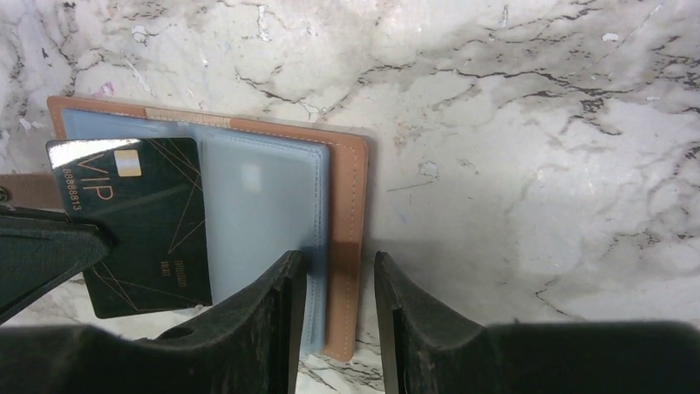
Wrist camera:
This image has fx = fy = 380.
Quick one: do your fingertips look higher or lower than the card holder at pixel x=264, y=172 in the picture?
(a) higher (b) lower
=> b
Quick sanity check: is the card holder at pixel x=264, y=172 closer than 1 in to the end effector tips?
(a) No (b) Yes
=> a
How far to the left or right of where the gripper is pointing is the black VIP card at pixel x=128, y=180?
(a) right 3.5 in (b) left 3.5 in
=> b
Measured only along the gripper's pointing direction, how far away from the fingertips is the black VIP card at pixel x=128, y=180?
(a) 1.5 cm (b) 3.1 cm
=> b
